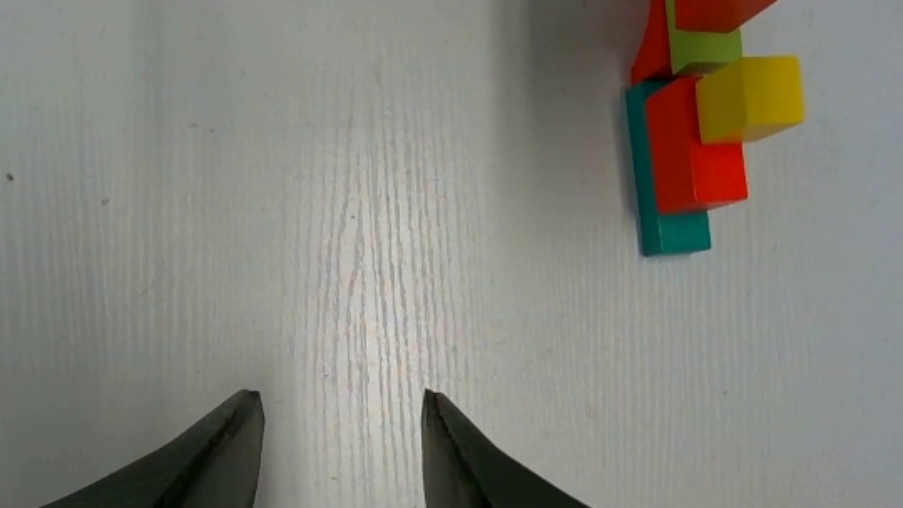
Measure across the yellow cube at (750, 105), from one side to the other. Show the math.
True size ≈ 2.9 cm
Opposite edges: (746, 57), (754, 138)
Size in the image = √((754 − 746)² + (138 − 57)²) = 81 px
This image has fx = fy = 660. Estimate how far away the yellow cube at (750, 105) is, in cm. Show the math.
Depth = focal length × true size / size in the image = 660 × 2.9 / 81 = 23.6 cm
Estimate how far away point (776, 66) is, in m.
0.233
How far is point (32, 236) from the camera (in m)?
0.242
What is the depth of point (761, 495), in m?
0.297
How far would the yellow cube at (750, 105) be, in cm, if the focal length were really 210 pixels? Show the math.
Depth = focal length × true size / size in the image = 210 × 2.9 / 81 = 7.5 cm
